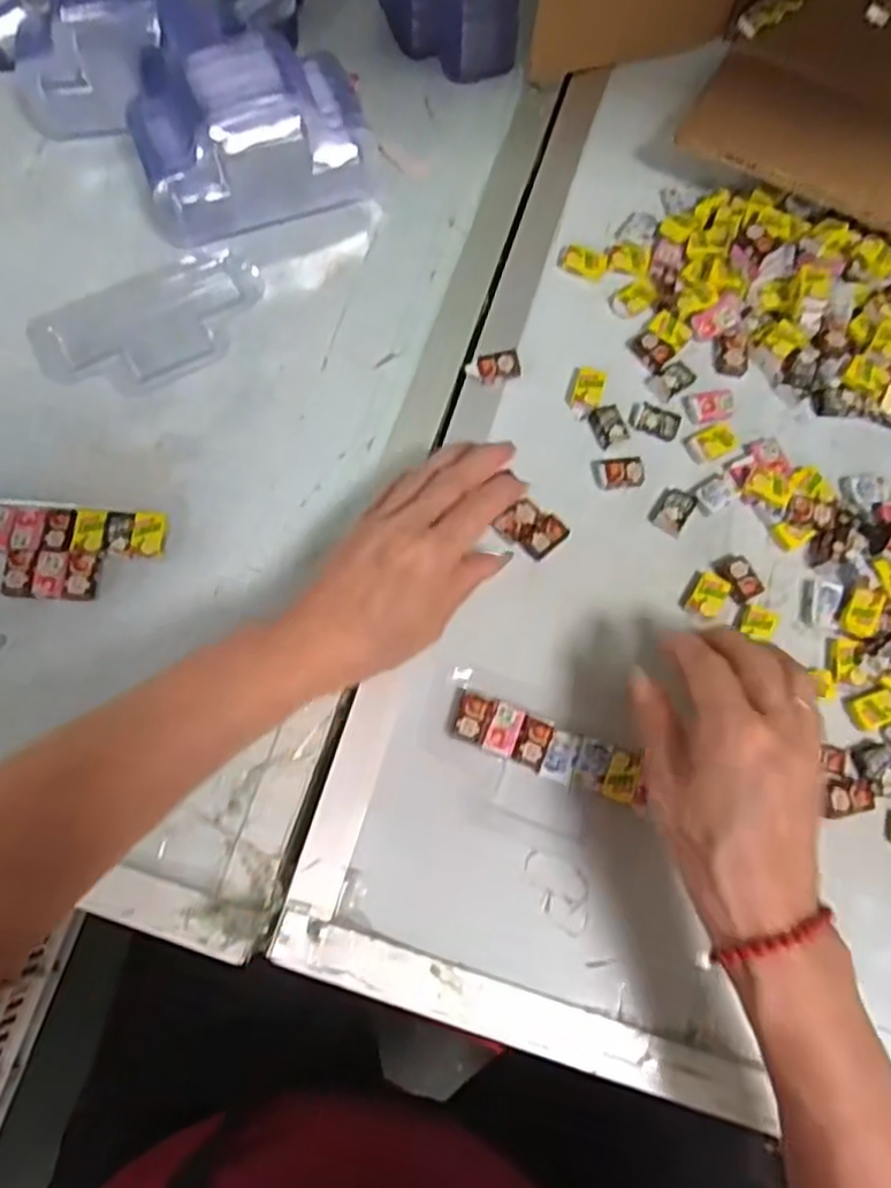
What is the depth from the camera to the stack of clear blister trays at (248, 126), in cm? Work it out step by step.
Edges: (138, 156), (356, 96)
Actual size across the line of sight ≈ 14.1 cm
Size in pixels = √((356 - 138)² + (156 - 96)²) = 226 px
Focal length ≈ 740 px
Depth = focal length · actual size / size in pixels = 740 · 14.1 / 226 = 46.2 cm
